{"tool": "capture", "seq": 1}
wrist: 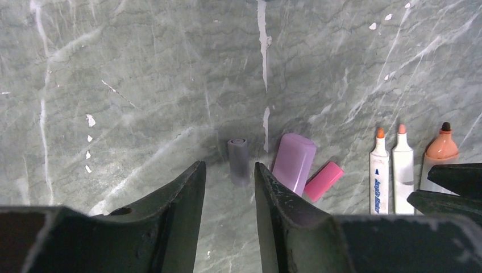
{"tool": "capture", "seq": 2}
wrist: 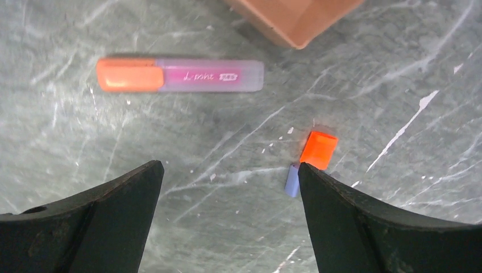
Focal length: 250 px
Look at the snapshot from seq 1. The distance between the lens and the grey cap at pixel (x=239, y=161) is 15.7cm.
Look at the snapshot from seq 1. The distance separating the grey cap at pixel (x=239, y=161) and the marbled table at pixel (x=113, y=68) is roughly 8.8cm.
